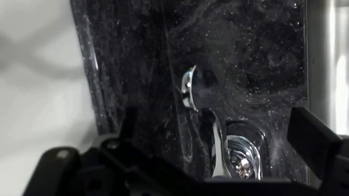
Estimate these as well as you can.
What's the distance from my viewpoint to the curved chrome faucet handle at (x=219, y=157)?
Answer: Around 0.216 metres.
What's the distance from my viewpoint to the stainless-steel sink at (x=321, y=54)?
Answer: Around 0.221 metres.
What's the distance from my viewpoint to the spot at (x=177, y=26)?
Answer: Around 0.261 metres.
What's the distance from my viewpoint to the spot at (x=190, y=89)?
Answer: Around 0.276 metres.
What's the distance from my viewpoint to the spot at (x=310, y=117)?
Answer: Around 0.144 metres.
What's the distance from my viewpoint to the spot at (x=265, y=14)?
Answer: Around 0.226 metres.
